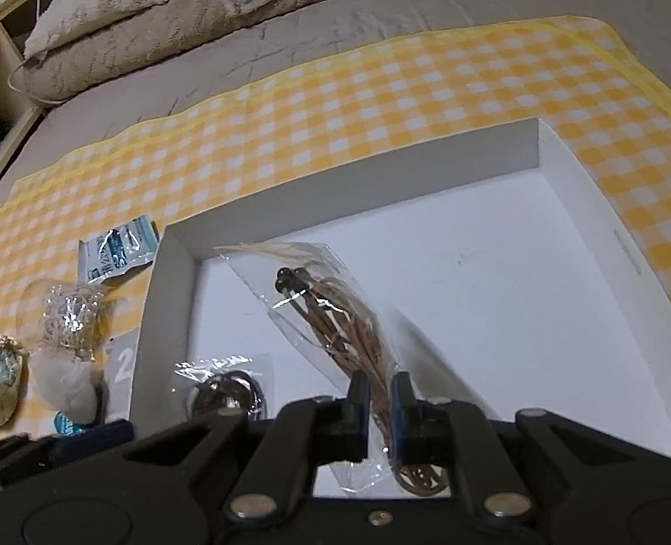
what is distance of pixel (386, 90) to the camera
44.9 cm.
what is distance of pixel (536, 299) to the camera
25.9 cm.
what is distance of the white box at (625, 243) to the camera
21.4 cm.
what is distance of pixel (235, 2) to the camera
69.0 cm.
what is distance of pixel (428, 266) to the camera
30.0 cm.
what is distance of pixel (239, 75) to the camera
59.6 cm.
